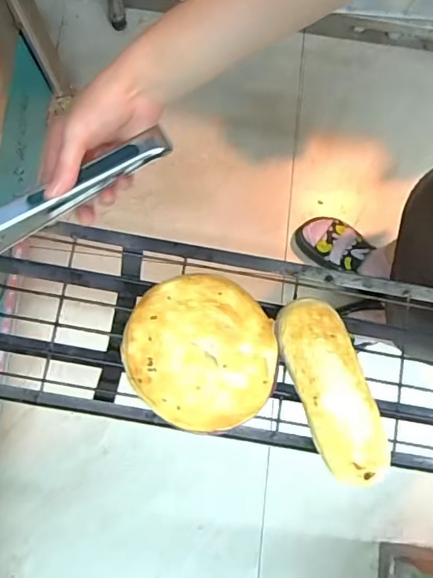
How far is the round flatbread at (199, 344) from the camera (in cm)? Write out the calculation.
Edges: (199, 274), (199, 434)
Actual span ≈ 12.1 cm
Span in the image = 434 - 274 = 160 px
Focal length ≈ 490 px
Distance from the camera = focal length * actual span / span in the image = 490 * 12.1 / 160 = 37.1 cm
